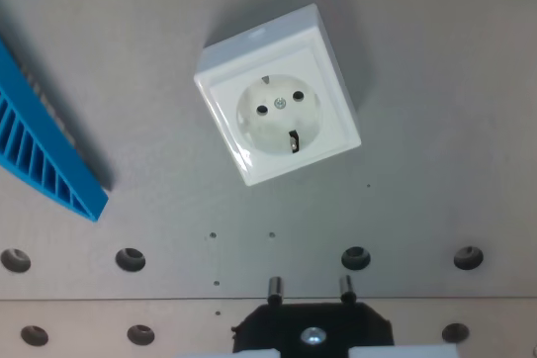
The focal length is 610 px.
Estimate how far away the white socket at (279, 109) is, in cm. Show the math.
True span: about 7.1 cm
Edges: (250, 30), (301, 166)
Span in pixels = sqrt((301 - 250)^2 + (166 - 30)^2) = 145 px
Depth = focal length * true span / span in pixels = 610 * 7.1 / 145 = 29.9 cm
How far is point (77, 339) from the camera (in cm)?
41.2
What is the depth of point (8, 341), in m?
0.414
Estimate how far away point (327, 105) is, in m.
0.276
